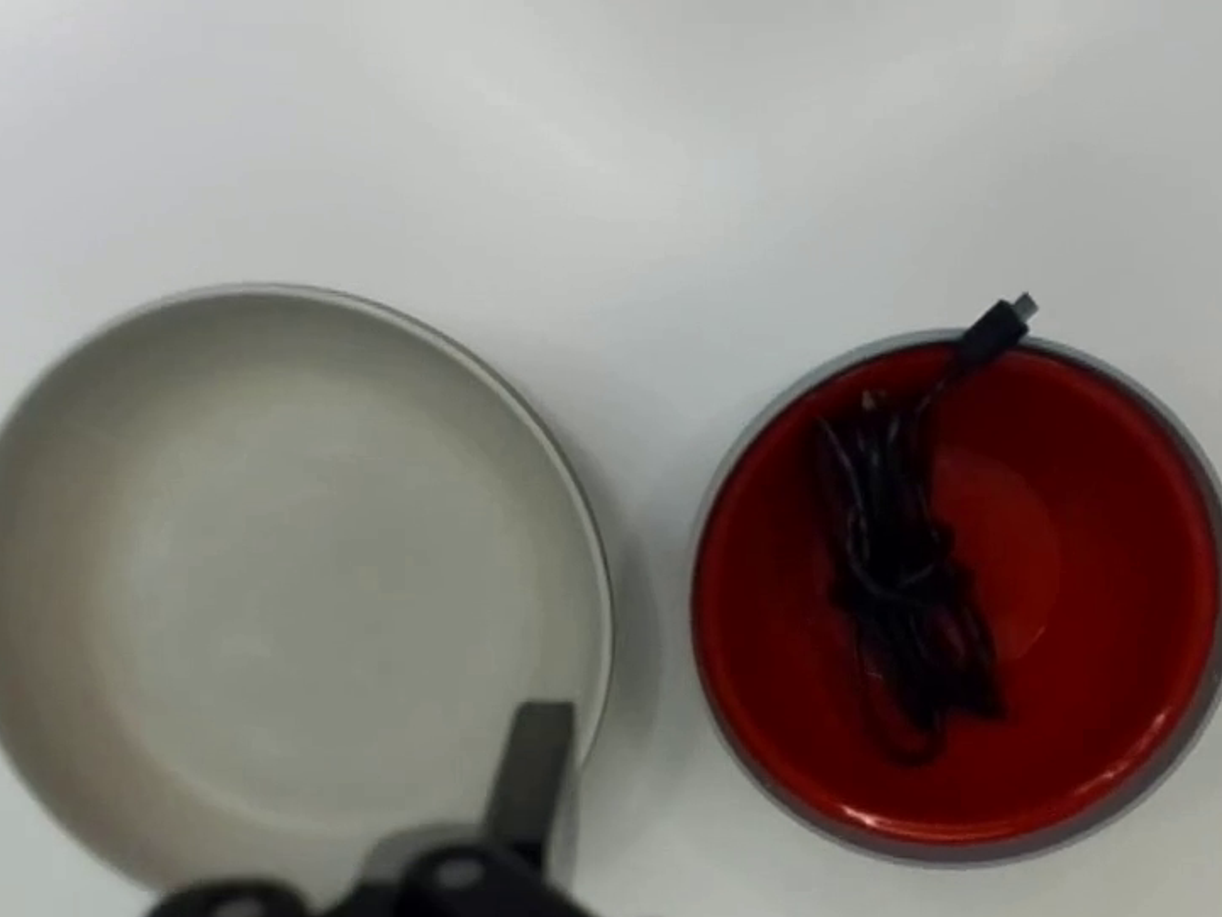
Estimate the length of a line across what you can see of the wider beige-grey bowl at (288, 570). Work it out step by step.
Real span ≈ 20.2 cm
Edges: (126, 315), (405, 827)
Span in pixels = √((405 − 126)² + (827 − 315)²) = 583 px
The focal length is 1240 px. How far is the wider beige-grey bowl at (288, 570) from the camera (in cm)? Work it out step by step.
Distance = focal length × real span ÷ span in pixels = 1240 × 20.2 ÷ 583 = 43.0 cm
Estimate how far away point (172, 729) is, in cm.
46.2
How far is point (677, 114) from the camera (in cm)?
42.5
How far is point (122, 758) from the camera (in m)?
0.45
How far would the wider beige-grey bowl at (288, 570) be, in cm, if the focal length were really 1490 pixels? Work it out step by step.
Distance = focal length × real span ÷ span in pixels = 1490 × 20.2 ÷ 583 = 51.6 cm
